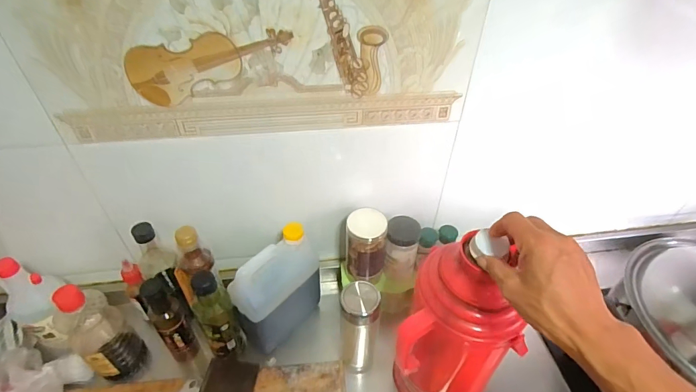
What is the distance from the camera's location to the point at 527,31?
58.0 cm

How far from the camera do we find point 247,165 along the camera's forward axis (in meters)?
0.786

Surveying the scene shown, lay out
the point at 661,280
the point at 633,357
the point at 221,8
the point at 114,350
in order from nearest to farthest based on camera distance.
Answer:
the point at 633,357, the point at 221,8, the point at 661,280, the point at 114,350

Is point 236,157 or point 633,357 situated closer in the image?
point 633,357

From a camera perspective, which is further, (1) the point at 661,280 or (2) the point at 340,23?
(1) the point at 661,280

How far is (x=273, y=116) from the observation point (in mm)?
594

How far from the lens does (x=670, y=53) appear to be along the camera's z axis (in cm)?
69.3

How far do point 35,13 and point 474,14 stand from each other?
53.7 centimetres

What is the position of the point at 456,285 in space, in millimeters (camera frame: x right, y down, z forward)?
(133, 109, 463)

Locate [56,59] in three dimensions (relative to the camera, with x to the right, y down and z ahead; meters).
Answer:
(-0.371, -0.174, 0.490)

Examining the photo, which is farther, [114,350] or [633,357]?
[114,350]

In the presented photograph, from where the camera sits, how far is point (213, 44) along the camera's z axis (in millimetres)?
495

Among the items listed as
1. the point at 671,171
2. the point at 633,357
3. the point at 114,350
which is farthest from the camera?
the point at 671,171

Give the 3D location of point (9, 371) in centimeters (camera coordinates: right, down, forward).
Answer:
(-52.2, 27.1, 59.4)

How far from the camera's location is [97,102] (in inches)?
20.96

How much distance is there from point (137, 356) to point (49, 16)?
22.79 inches

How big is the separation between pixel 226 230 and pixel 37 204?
31.4 cm

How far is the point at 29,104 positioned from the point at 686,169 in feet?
4.101

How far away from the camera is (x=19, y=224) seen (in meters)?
0.671

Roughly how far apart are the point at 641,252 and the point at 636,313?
0.379ft

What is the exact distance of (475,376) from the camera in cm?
56.1

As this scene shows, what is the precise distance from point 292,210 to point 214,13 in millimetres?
442

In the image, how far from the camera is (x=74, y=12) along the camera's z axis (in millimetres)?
453
